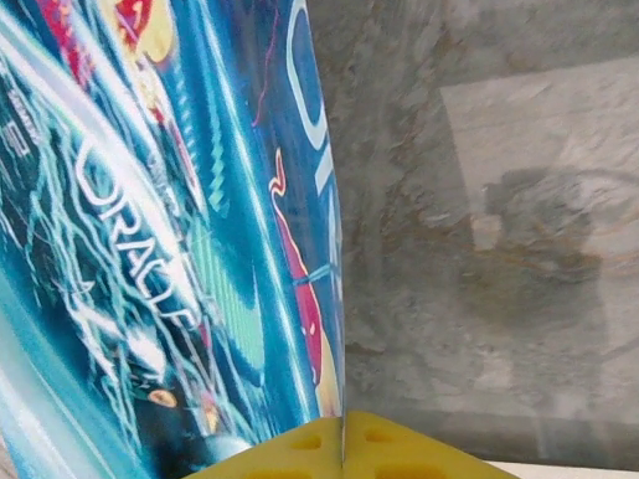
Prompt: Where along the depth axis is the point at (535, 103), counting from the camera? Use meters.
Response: 0.182 m

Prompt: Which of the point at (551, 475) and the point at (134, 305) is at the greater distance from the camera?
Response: the point at (134, 305)

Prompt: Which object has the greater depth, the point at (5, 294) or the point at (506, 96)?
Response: the point at (5, 294)

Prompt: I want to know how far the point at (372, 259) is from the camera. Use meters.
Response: 0.209 m

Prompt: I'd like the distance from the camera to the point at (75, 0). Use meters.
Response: 0.212 m

